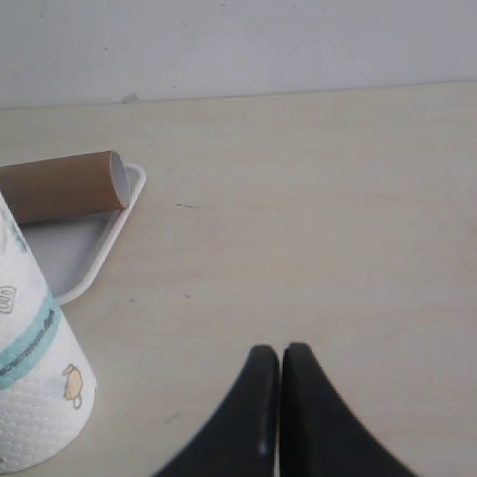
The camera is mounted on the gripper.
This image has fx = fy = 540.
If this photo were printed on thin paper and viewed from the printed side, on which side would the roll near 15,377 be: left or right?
Left.
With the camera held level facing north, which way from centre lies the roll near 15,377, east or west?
West.
